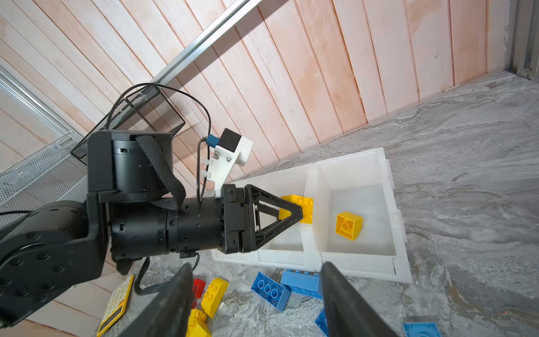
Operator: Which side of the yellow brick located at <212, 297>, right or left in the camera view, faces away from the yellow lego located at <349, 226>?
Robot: left
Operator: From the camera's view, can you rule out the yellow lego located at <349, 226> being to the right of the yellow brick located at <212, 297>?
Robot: no
